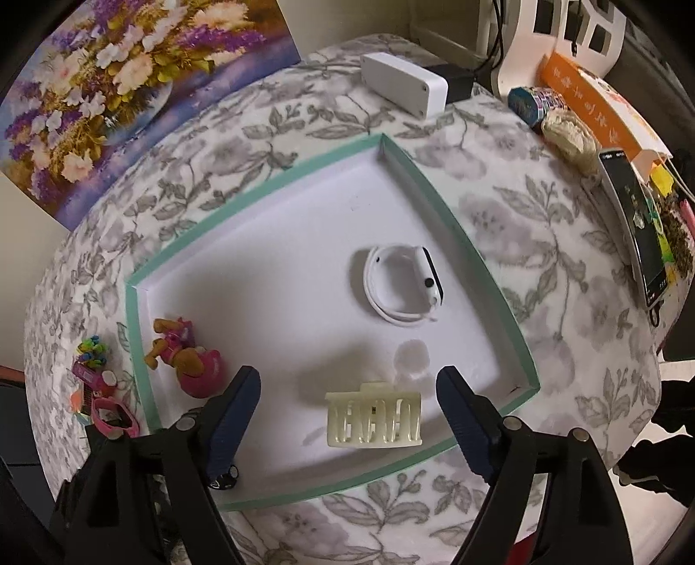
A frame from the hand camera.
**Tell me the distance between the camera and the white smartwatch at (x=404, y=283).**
18 centimeters

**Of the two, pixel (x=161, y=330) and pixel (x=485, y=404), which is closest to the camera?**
pixel (x=485, y=404)

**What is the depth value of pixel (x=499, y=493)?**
4 centimeters

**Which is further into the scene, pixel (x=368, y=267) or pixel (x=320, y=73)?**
pixel (x=320, y=73)

